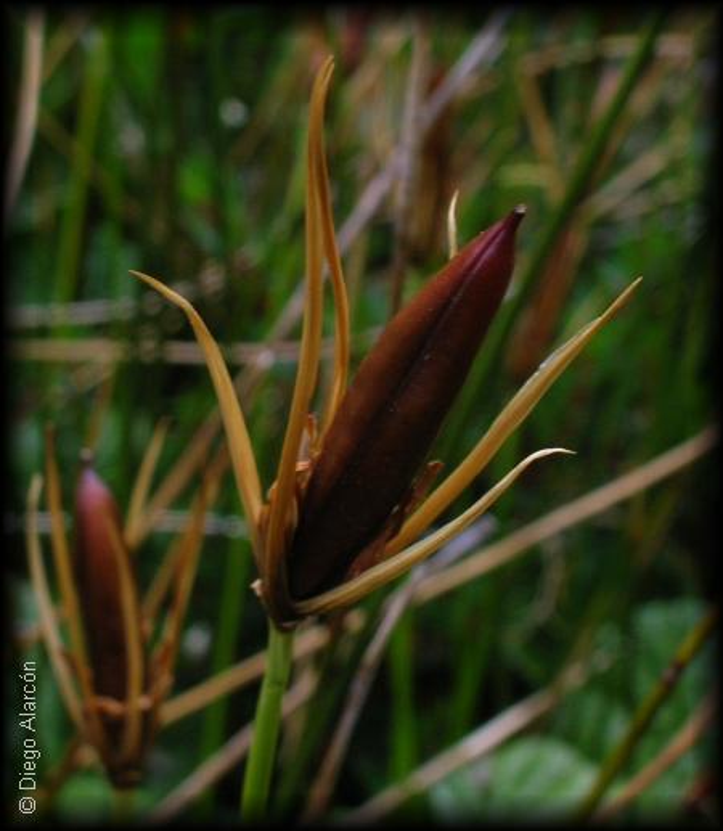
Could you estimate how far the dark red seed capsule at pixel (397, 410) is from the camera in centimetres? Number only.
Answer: 7.7
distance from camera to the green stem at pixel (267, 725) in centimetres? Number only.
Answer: 8.0
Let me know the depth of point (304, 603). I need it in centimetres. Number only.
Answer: 8.0
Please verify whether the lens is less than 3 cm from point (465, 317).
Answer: no
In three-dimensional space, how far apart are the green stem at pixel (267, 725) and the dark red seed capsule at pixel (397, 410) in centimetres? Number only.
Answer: 1.6
